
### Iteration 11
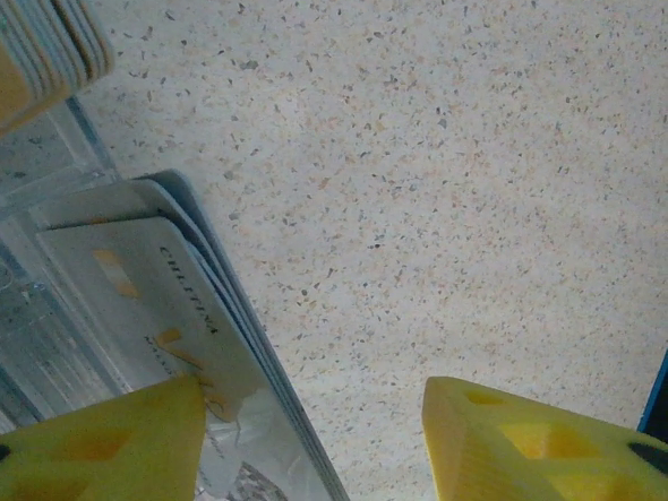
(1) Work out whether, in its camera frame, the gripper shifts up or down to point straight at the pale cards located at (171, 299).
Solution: up

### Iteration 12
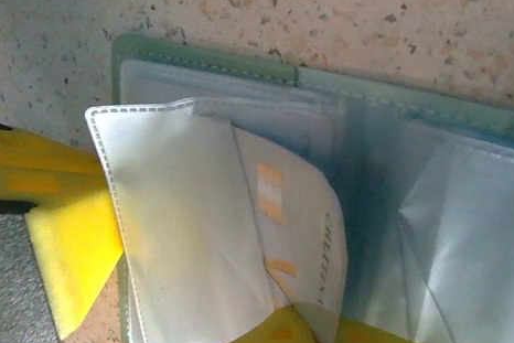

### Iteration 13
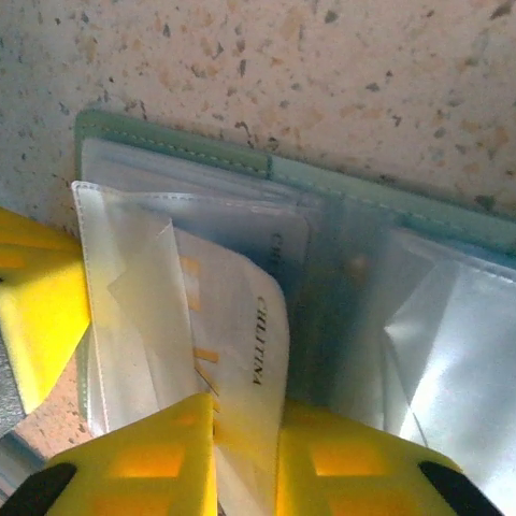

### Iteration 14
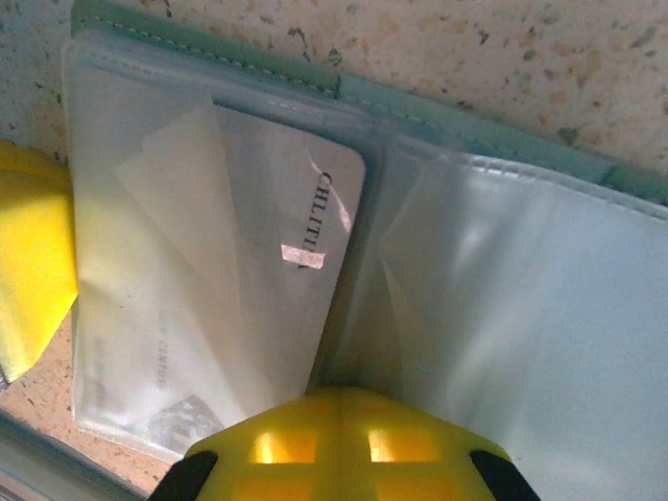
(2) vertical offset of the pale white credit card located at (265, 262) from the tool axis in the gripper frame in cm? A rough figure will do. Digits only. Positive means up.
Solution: 4
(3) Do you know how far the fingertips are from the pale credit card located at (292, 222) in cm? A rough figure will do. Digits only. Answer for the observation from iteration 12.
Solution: 3
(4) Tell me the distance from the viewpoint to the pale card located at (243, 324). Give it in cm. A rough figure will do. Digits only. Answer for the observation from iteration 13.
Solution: 9
